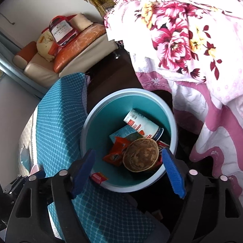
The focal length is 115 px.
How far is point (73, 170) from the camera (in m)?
0.073
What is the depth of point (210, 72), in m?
0.122
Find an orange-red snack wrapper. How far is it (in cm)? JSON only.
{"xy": [117, 151], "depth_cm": 33.1}
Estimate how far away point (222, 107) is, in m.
0.144
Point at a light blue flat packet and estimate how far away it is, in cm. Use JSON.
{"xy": [123, 134], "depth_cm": 35.5}
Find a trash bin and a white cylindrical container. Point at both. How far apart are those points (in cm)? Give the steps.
Trash bin: at (131, 97), depth ≈ 29.0 cm
White cylindrical container: at (144, 125), depth ≈ 31.5 cm
Difference in the image plane ≈ 8.1 cm
Depth difference = 31.5 - 29.0 = 2.5 cm
Distance = sqrt(difference in the image plane^2 + depth difference^2) = sqrt(8.1^2 + 2.5^2) = 8.5 cm
